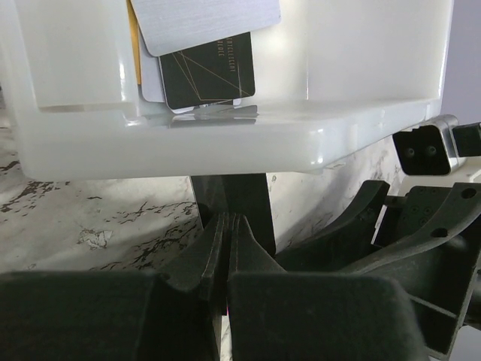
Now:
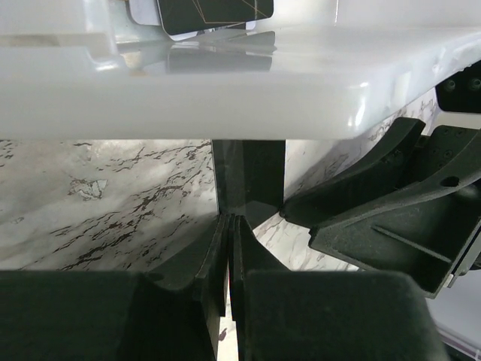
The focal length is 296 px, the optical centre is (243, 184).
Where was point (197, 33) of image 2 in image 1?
[193, 108]
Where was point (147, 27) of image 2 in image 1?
[154, 104]
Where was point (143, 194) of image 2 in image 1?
[143, 245]
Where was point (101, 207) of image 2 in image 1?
[105, 256]
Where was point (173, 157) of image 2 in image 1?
[171, 212]
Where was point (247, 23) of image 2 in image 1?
[234, 100]
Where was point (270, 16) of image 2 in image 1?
[252, 94]
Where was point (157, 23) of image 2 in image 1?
[162, 100]
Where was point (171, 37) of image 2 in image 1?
[173, 111]
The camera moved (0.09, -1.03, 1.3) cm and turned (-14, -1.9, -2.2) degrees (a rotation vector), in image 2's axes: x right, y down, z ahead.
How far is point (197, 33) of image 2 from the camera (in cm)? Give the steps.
Same point in image 1: (193, 108)
Lens distortion: small
With the camera's turn undone = (193, 108) rotated by (14, 1.9, 2.2) degrees = (203, 23)
Parallax in y = 23 - 33 = -10 px
Pixels from centre = 23 - 184 = -161 px
Depth = (focal length * move down - pixels from centre * move ahead) / parallax = (296 * (-1.03) - (-161) * 1.3) / (-10) = (-304.88 - (-209.3)) / (-10) = -95.58 / (-10) = 9.6 cm
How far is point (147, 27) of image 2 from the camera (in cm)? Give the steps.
Same point in image 1: (154, 104)
Lens distortion: small
With the camera's turn undone = (154, 104) rotated by (14, 1.9, 2.2) degrees = (161, 17)
Parallax in x = 161 - 147 = 14 px
Pixels from centre = 161 - 243 = -82 px
Depth = (focal length * move right - pixels from centre * move ahead) / parallax = (296 * 0.09 - (-82) * 1.3) / 14 = (26.64 - (-106.6)) / 14 = 133.24 / 14 = 9.5 cm
